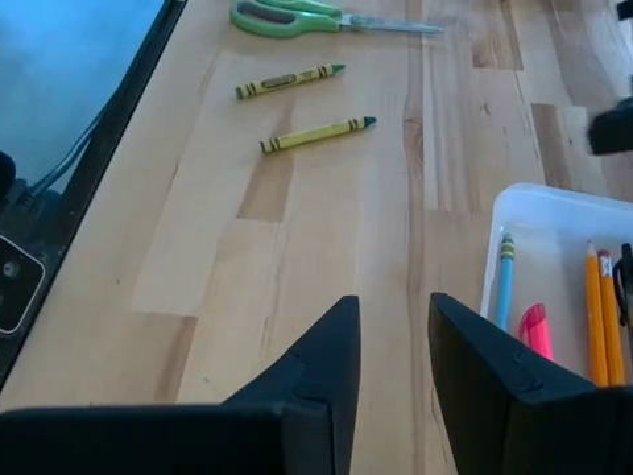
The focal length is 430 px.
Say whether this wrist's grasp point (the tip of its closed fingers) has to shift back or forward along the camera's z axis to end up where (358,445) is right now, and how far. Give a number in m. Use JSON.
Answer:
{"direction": "forward", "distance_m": 0.103}

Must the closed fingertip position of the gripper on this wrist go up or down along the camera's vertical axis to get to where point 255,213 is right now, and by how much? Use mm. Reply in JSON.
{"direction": "up", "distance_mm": 35}

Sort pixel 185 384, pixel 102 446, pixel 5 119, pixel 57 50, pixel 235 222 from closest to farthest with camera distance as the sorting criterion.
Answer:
pixel 102 446 → pixel 185 384 → pixel 235 222 → pixel 5 119 → pixel 57 50

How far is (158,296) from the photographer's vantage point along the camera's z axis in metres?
0.259

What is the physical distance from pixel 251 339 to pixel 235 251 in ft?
0.193

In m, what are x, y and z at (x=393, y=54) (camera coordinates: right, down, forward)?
(0.068, -0.159, 0.367)

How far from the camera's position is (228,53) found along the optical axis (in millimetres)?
375

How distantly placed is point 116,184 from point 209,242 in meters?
0.085

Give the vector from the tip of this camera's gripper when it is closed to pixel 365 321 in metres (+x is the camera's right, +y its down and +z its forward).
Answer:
(0.009, 0.029, 0.136)

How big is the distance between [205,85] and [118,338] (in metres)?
0.211

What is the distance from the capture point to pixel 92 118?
0.339m

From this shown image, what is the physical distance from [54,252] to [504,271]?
27.5 centimetres

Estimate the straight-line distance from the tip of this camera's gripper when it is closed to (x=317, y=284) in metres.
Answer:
0.152

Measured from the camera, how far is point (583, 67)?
0.349 m

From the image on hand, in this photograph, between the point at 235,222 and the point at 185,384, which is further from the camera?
the point at 235,222

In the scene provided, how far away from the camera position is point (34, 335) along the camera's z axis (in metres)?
0.250

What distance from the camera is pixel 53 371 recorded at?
239mm

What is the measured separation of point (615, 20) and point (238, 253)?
41.3 centimetres

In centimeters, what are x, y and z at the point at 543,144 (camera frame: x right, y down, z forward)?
(17.1, -7.0, 30.7)

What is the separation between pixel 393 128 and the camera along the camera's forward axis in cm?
32.1

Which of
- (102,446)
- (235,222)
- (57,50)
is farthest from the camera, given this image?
(57,50)

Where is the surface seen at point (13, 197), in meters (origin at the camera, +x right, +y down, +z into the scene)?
(-0.172, -0.023, 0.255)

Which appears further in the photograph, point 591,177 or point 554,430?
point 591,177

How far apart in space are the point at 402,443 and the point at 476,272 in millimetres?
109

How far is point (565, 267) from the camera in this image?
254 mm

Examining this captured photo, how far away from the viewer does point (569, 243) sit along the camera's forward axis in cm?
26.2
